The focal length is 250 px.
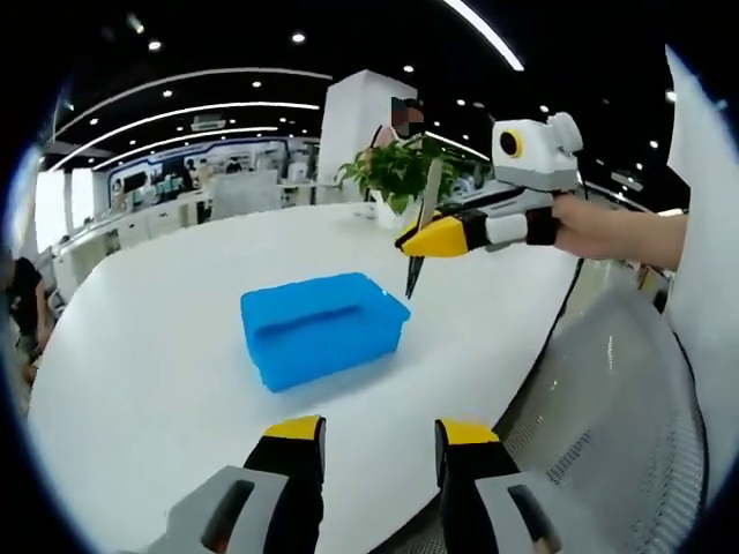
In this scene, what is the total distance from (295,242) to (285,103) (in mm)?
4672

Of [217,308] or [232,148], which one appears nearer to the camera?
[217,308]

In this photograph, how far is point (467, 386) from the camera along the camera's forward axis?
24.8 centimetres

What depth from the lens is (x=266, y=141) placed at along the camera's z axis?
3.690 metres

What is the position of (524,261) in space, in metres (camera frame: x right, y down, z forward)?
(0.473, -0.131, 0.701)

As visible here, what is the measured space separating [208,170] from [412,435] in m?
5.443

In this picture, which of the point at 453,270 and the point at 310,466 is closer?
the point at 310,466

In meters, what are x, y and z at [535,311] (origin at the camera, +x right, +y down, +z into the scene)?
(0.303, 0.020, 0.413)

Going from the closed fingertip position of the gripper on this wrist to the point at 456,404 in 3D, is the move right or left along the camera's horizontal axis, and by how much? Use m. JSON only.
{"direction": "right", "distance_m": 0.073}

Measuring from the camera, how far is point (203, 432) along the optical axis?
0.156 metres

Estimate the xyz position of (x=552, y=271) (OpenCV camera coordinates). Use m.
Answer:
(0.569, -0.097, 0.665)

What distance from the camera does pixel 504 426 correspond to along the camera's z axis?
0.657ft

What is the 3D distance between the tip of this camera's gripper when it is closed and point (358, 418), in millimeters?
105

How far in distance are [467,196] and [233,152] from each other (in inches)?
207.80

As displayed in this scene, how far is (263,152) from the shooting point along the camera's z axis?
3789mm

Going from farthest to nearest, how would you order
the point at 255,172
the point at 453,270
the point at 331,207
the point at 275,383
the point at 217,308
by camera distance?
1. the point at 255,172
2. the point at 331,207
3. the point at 453,270
4. the point at 217,308
5. the point at 275,383

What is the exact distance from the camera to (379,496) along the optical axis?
0.141 meters

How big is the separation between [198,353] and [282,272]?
24.3 cm

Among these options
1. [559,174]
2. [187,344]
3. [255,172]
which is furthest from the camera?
[255,172]

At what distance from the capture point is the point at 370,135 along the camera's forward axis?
260.3cm

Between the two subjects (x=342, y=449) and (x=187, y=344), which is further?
(x=187, y=344)

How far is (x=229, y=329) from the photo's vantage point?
28.5 cm

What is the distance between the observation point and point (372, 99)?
2.365 metres

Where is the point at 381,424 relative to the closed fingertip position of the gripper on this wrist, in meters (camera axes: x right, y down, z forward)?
(-0.004, 0.054, 0.086)

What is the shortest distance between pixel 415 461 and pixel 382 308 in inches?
7.25

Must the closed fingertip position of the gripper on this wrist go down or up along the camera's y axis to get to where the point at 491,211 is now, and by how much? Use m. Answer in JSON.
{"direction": "up", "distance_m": 0.127}

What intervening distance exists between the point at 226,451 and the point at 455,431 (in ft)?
0.624
